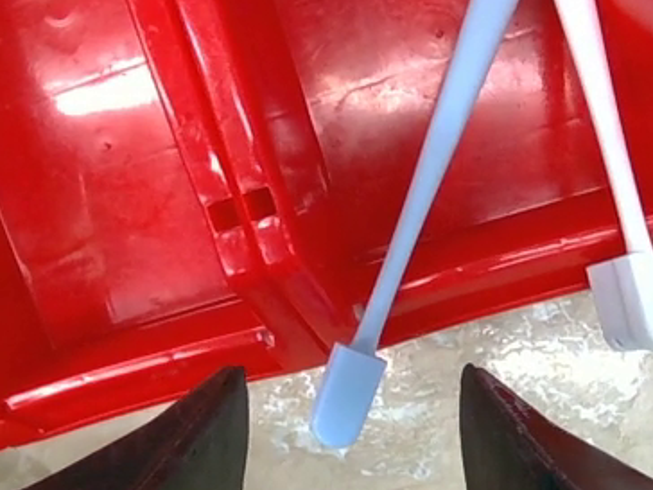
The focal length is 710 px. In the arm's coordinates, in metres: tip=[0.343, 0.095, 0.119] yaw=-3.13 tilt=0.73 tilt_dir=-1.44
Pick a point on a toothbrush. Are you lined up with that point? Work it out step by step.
Toothbrush: pixel (354, 372)
Spot straight below the gripper: (372, 338)
Offset right in the picture ≈ -0.004 m
Offset up in the picture ≈ -0.008 m
Picture right, in the arm's axes = (cos(yaw), sin(yaw)) = (cos(-3.13), sin(-3.13)) = (-1.000, -0.012)
Picture up, in the arm's axes = (-sin(yaw), cos(yaw)) = (0.012, -1.000)
Move = offset right × picture right + offset up × picture up = -0.004 × (-1.000, -0.012) + (-0.008) × (0.012, -1.000) = (0.004, 0.008) m
New position = tip + move = (0.343, 0.095) + (0.004, 0.008) = (0.347, 0.103) m
Distance to move = √(0.004² + 0.008²) = 0.009 m
Lined up (within 0.02 m)? 0.009 < 0.02, so yes
